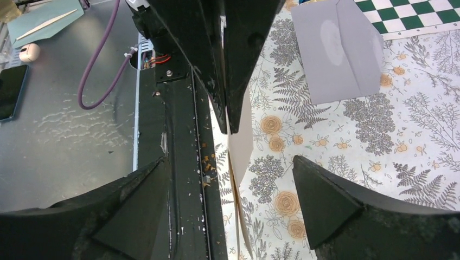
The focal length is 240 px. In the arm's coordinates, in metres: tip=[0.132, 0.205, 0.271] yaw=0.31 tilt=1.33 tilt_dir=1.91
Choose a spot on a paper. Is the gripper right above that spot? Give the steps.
Paper: pixel (339, 38)
Where the gripper would land: (255, 214)
Error right in the image ≈ 0.186 m
Error up in the image ≈ 0.329 m
Image right, in the arm's axes = (cos(yaw), sin(yaw)) = (cos(0.31), sin(0.31)) = (0.952, 0.305)
Image up, in the arm's axes = (-sin(yaw), cos(yaw)) = (-0.305, 0.952)
Move = error right * image right + error up * image up = 0.186 * (0.952, 0.305) + 0.329 * (-0.305, 0.952) = (0.077, 0.370) m
New position = tip + move = (0.132, 0.205) + (0.077, 0.370) = (0.209, 0.575) m
Length of the move = sqrt(0.077^2 + 0.370^2) = 0.378 m
Lined up (within 0.02 m)? 0.378 >= 0.02, so no
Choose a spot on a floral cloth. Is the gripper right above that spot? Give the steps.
Floral cloth: pixel (381, 137)
Where the gripper would land: (255, 214)
Error right in the image ≈ 0.226 m
Error up in the image ≈ 0.123 m
Image right, in the arm's axes = (cos(yaw), sin(yaw)) = (cos(0.31), sin(0.31)) = (0.952, 0.305)
Image up, in the arm's axes = (-sin(yaw), cos(yaw)) = (-0.305, 0.952)
Move = error right * image right + error up * image up = 0.226 * (0.952, 0.305) + 0.123 * (-0.305, 0.952) = (0.178, 0.186) m
New position = tip + move = (0.132, 0.205) + (0.178, 0.186) = (0.310, 0.391) m
Length of the move = sqrt(0.178^2 + 0.186^2) = 0.257 m
Lined up (within 0.02 m)? 0.257 >= 0.02, so no
